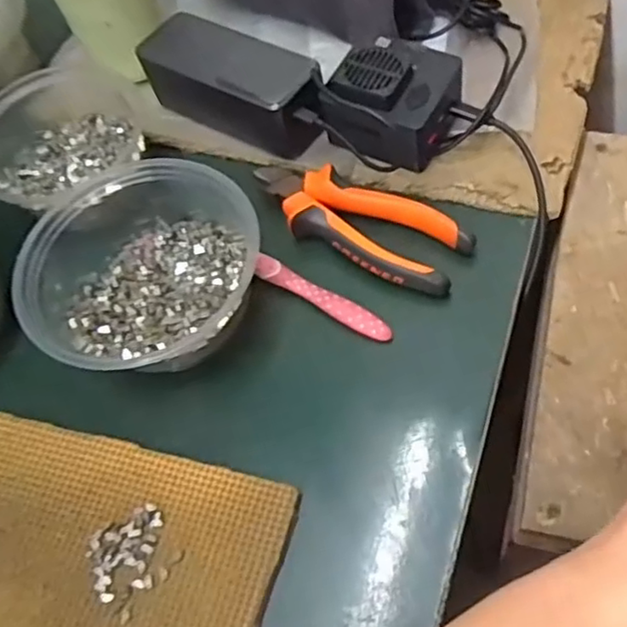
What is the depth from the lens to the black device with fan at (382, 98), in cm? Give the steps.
Edges: (329, 78), (453, 124)
Real size across the view ≈ 9.0 cm
Size in pixels = √((453 − 329)² + (124 − 78)²) = 132 px
Focal length ≈ 650 px
Depth = focal length × real size / size in pixels = 650 × 9.0 / 132 = 44.3 cm
